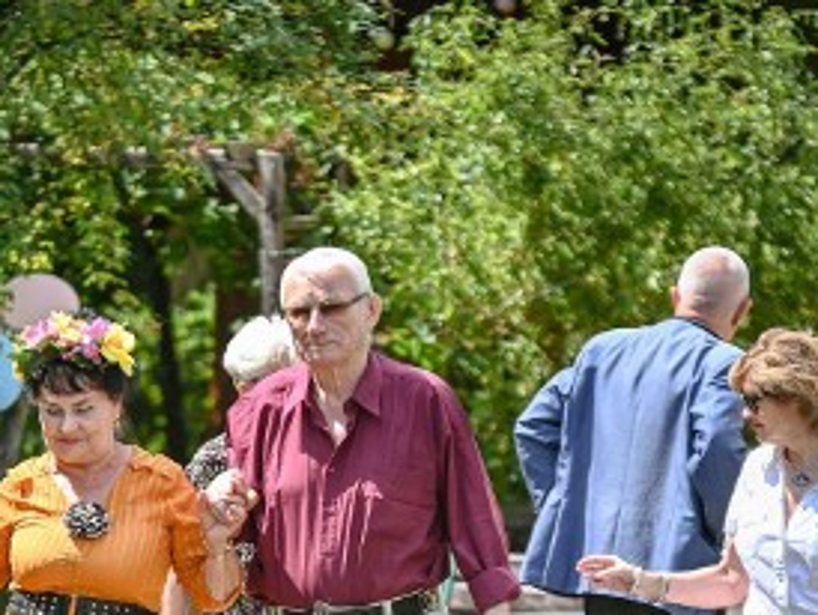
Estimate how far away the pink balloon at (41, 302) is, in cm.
2299.6
